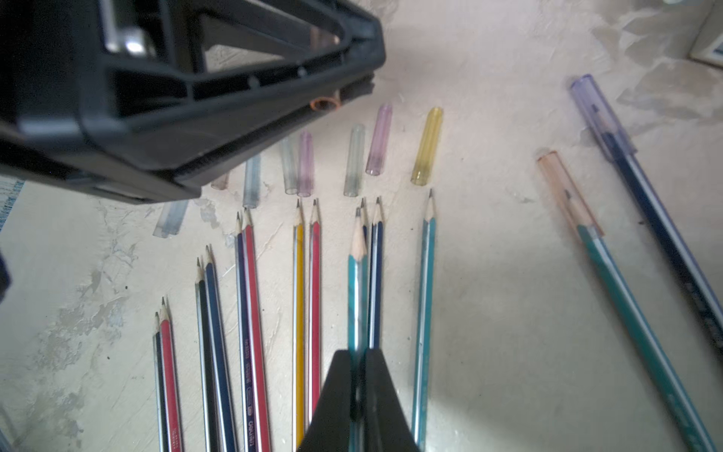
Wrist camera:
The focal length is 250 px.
### For the log: distance between the spot at pixel (330, 57) and the spot at pixel (231, 19)?
[A] 63 mm
[B] 27 mm
[C] 41 mm
[C] 41 mm

### Which has the lower depth value, the spot at pixel (231, 19) or the spot at pixel (627, 317)?
[A] the spot at pixel (627, 317)
[B] the spot at pixel (231, 19)
[B] the spot at pixel (231, 19)

### Depth of the spot at pixel (415, 159) from the viewer?
[A] 113 mm
[B] 256 mm
[C] 387 mm
[D] 170 mm
[D] 170 mm

